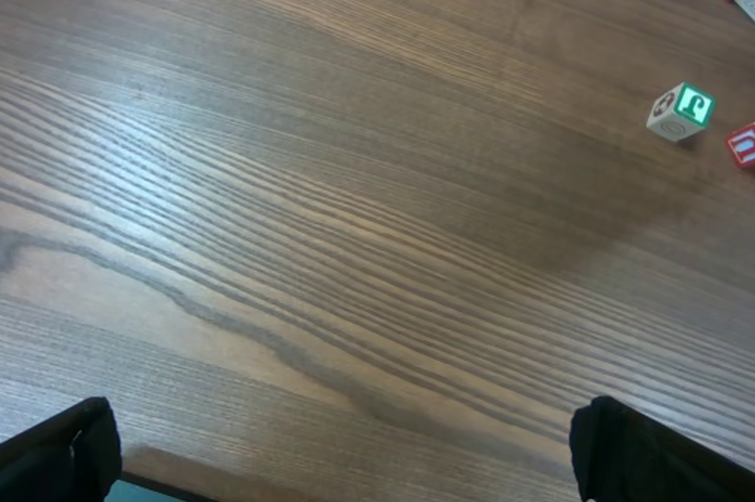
Q: From the wrist cam's point of view, where is the green-faced cube near (681, 112) relative to the gripper's aim, horizontally and vertically?
a) right by 255mm, up by 7mm
b) left by 255mm, up by 7mm
A: a) right by 255mm, up by 7mm
Q: What's the along-axis gap between the gripper tips and the green-faced cube near (681, 112)?
a) 167mm
b) 592mm
c) 314mm
A: c) 314mm
